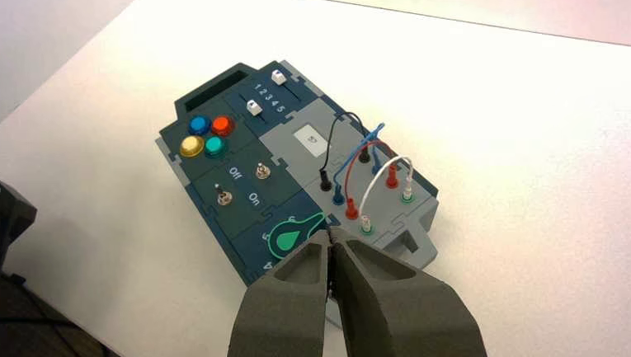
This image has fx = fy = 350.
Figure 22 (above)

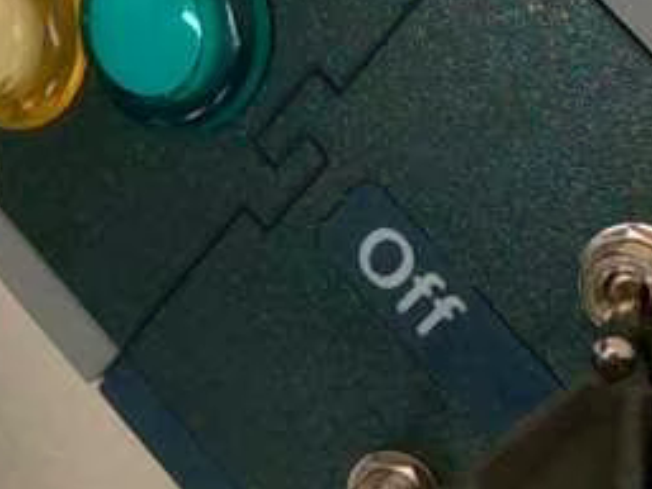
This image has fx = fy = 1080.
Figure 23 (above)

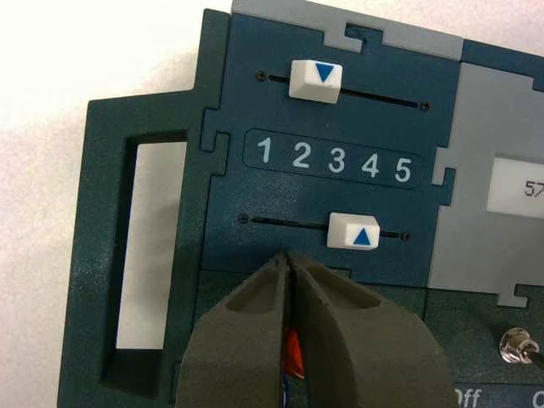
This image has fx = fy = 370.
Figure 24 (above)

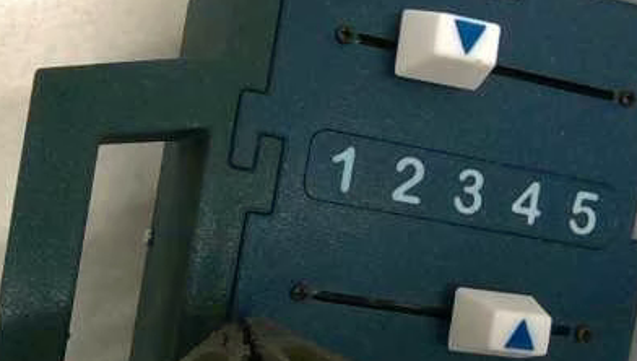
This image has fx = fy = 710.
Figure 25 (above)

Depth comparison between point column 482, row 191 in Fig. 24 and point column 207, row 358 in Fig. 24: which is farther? Point column 482, row 191 in Fig. 24
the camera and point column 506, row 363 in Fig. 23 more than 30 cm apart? No
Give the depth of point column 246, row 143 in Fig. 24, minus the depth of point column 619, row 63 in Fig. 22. -34.1 cm
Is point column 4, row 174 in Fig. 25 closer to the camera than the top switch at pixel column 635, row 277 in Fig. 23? No
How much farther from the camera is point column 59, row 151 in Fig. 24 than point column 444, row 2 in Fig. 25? 4.0 cm
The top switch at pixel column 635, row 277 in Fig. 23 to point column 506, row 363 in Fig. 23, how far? 2.6 cm
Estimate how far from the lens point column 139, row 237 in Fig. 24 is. 21.5 cm
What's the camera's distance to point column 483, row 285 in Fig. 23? 15.9 cm
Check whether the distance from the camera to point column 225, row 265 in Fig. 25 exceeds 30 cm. No
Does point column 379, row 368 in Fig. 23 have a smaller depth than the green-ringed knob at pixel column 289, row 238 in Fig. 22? Yes
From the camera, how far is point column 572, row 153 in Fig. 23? 14.8 cm
